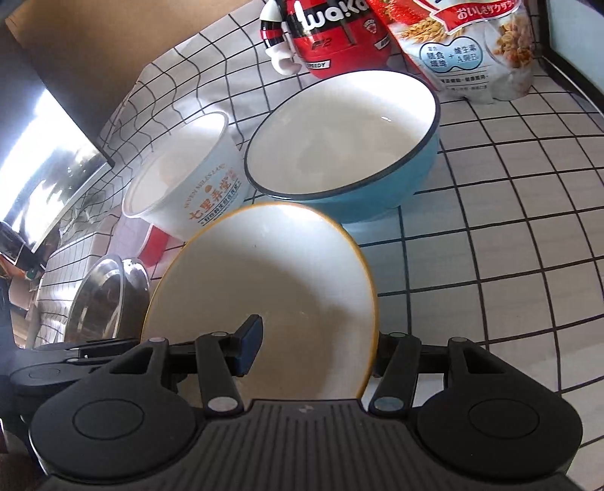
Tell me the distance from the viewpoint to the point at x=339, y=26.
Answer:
Approximately 0.191 metres.
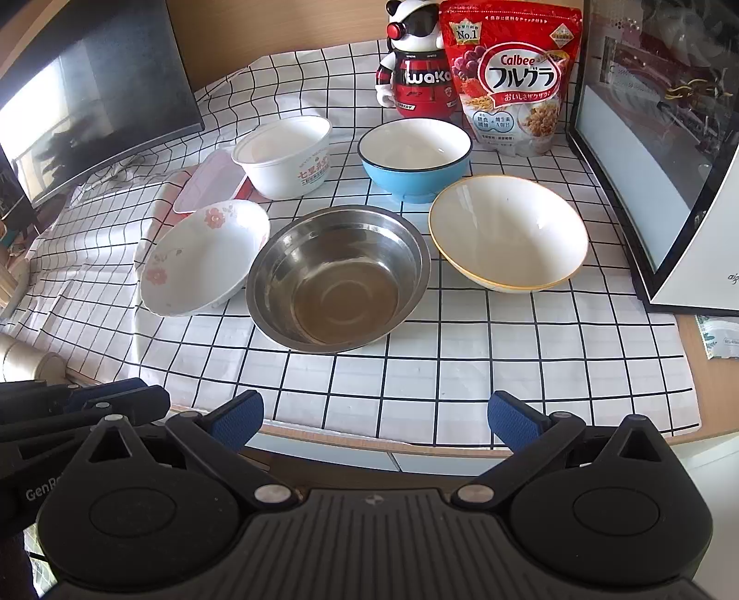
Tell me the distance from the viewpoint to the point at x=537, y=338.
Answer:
Approximately 0.304 metres.
